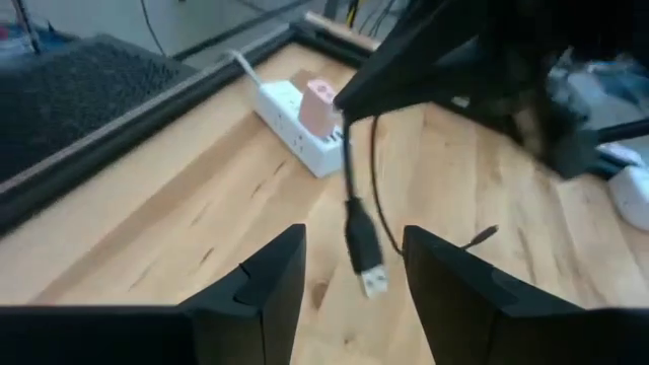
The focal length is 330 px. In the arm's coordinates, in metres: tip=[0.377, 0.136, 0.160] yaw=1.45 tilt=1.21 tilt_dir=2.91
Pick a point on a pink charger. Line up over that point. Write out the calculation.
Pink charger: at (307, 120)
Spot straight below the gripper: below the image
Error right in the image ~ -0.005 m
Error up in the image ~ 0.246 m
Image right, in the arm's axes = (cos(yaw), sin(yaw)) = (cos(1.45), sin(1.45)) = (0.121, 0.993)
Image up, in the arm's axes = (-sin(yaw), cos(yaw)) = (-0.993, 0.121)
Move = error right * image right + error up * image up = -0.005 * (0.121, 0.993) + 0.246 * (-0.993, 0.121) = (-0.245, 0.025) m
Target = tip + move = (0.377, 0.136) + (-0.245, 0.025) = (0.132, 0.161) m
Distance to move = sqrt((-0.245)**2 + 0.025**2) = 0.246 m
Lined up already (within 0.02 m)? 0.246 >= 0.02, so no
